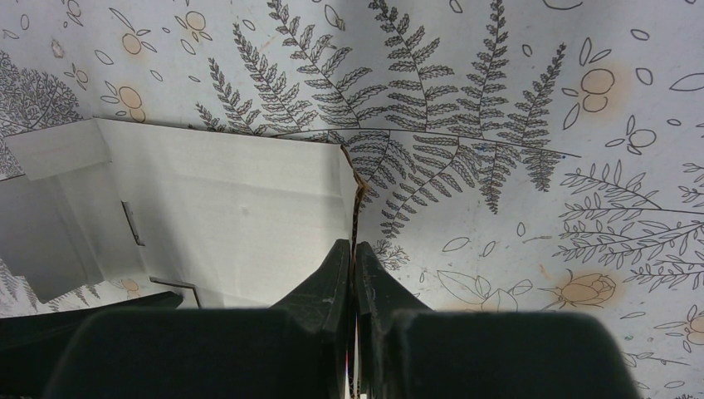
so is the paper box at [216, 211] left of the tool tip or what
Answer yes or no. Yes.
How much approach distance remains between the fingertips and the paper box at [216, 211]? 30 mm.
